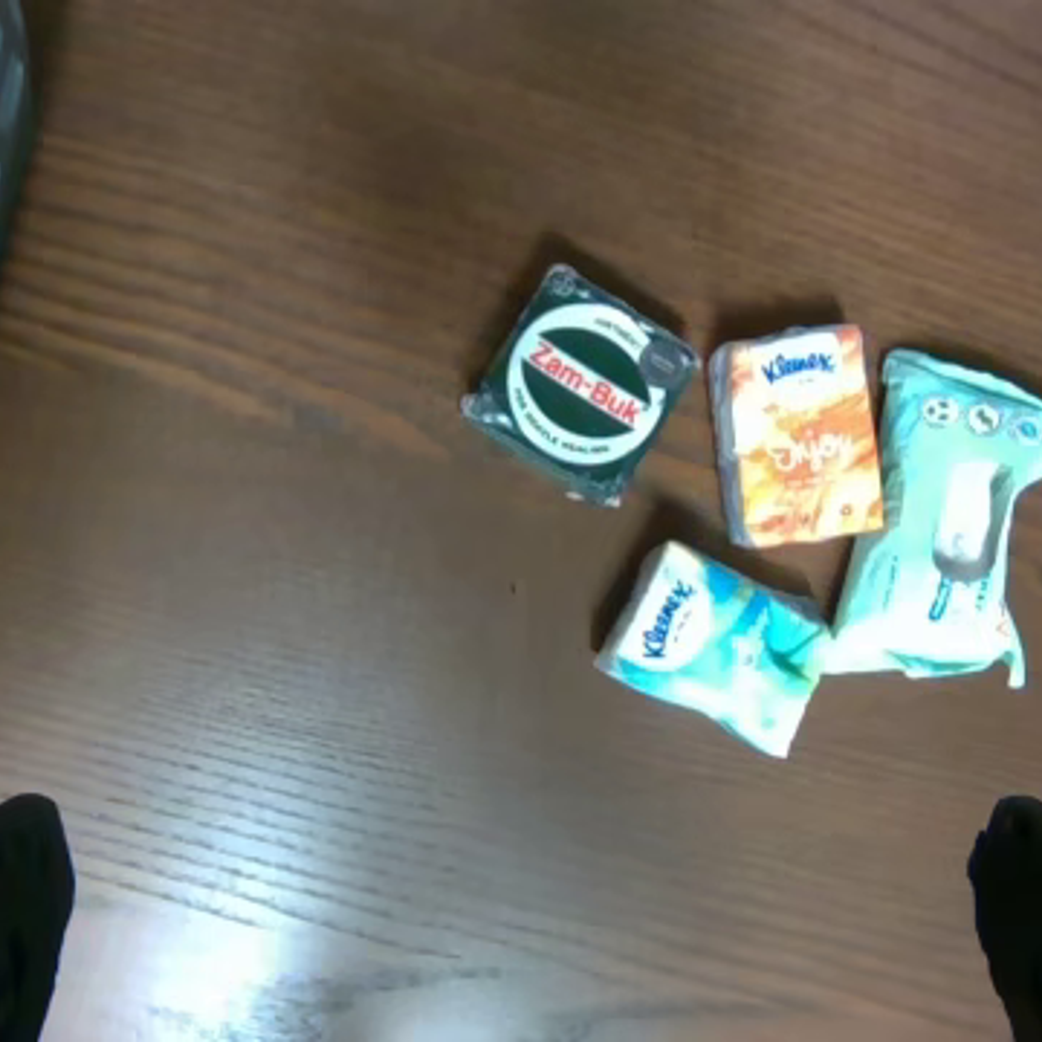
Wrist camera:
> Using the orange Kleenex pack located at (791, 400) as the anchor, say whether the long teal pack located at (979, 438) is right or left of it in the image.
Right.
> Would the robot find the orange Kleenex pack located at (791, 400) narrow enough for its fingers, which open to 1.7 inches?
No.
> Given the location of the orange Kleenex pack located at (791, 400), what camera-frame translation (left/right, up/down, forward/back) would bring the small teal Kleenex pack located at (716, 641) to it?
1.1 inches right, 3.3 inches up, 0.2 inches forward.
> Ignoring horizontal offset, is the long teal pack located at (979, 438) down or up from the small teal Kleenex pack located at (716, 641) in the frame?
Up.
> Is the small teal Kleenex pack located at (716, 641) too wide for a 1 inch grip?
Yes.
